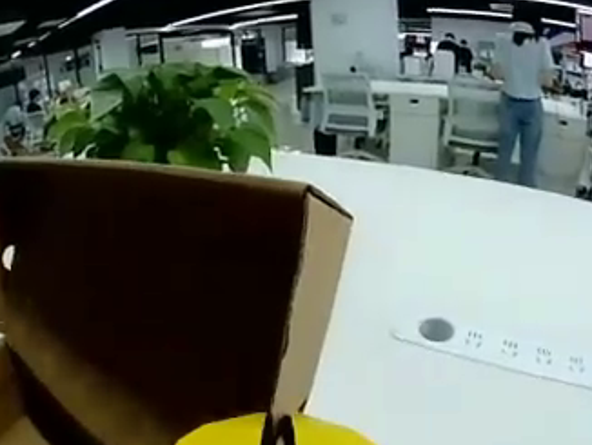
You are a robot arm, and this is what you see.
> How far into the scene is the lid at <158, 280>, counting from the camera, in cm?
18.1 cm.
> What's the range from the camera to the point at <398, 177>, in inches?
Depth: 34.7 in.
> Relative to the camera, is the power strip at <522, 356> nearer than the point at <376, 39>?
Yes
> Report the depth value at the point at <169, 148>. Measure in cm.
Estimated at 52.4 cm.
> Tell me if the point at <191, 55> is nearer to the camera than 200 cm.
No
